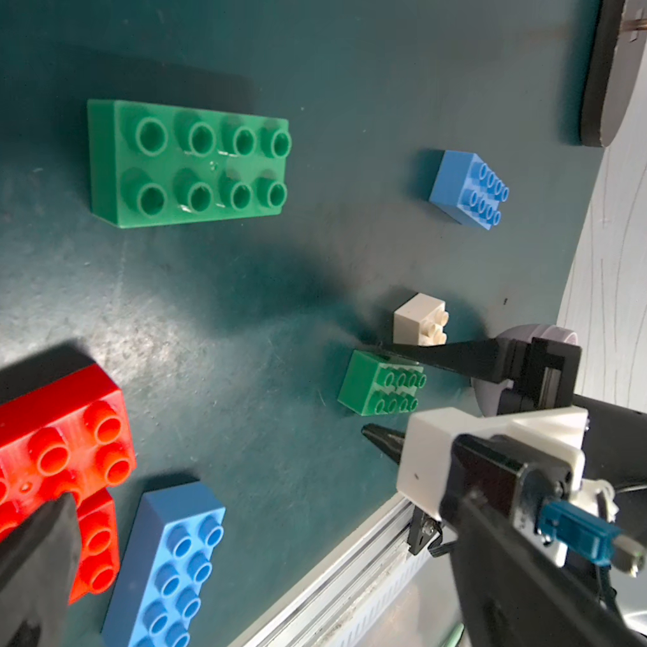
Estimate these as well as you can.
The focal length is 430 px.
- I need to know whether the white brick is less than 40 centimeters from the hand's fingertips.
(A) No
(B) Yes
- (B) Yes
